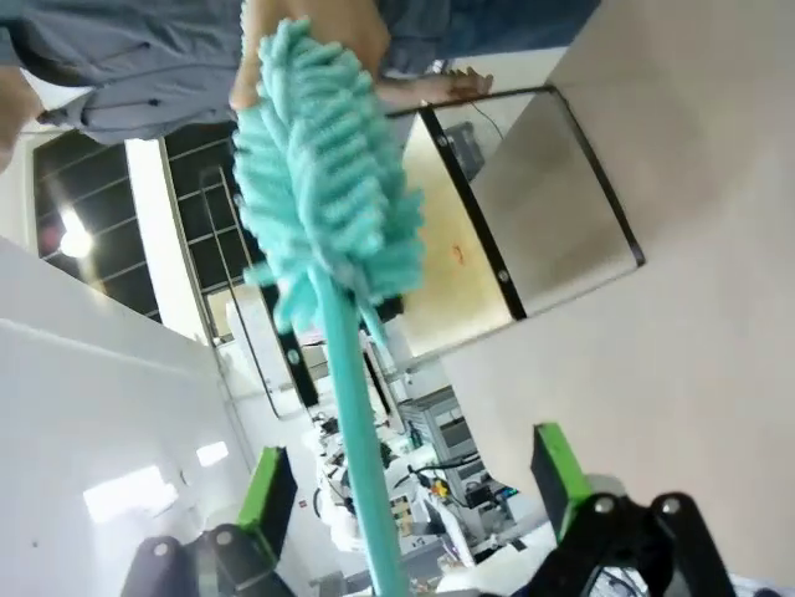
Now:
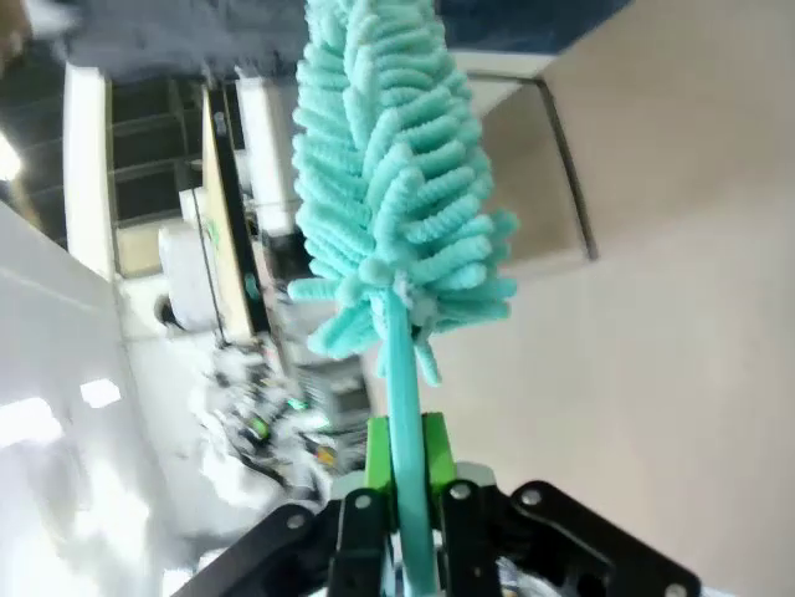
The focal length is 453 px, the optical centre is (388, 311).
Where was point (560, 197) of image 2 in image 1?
[599, 205]
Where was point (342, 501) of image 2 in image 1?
on the gripper
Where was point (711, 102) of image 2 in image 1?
[715, 74]
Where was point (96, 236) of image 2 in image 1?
[188, 305]
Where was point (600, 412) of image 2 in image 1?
[677, 421]
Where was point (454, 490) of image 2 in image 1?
on the gripper
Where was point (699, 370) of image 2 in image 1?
[763, 367]
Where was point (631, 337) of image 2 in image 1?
[693, 341]
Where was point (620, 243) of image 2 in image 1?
[664, 244]
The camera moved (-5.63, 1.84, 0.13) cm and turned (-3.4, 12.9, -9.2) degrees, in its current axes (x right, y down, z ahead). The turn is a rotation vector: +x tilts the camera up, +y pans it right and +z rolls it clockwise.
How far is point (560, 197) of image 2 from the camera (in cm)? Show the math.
In image 1: (599, 205)
Lens distortion: too large to triangulate
Estimated depth ≈ 50.2 cm
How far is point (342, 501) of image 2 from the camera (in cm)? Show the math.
In image 1: it moves with the camera, so can't triangulate
Estimated depth ≈ 10.2 cm
